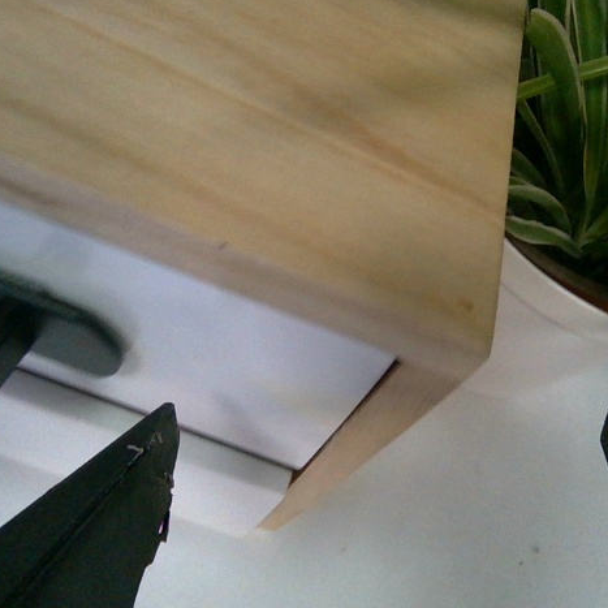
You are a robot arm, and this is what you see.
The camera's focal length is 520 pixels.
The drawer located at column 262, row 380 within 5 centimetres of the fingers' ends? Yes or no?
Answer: yes
